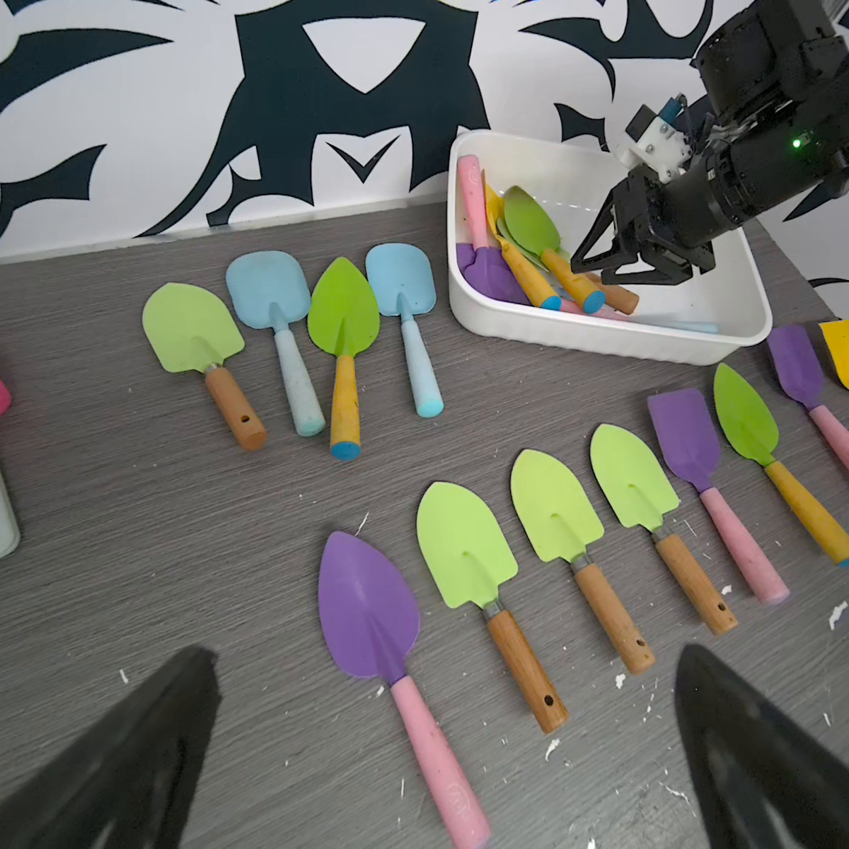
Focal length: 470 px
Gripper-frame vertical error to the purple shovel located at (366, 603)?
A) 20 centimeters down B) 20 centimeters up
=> A
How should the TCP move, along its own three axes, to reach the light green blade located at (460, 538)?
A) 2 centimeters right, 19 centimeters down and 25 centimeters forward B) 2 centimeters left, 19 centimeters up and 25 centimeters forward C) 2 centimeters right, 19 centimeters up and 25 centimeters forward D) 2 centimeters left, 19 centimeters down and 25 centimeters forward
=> A
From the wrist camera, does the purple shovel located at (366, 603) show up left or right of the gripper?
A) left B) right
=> A
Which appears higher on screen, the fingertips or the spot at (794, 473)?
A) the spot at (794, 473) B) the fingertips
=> A
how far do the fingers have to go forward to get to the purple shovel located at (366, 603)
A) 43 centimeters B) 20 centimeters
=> B
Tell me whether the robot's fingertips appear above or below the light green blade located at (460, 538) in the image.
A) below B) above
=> A
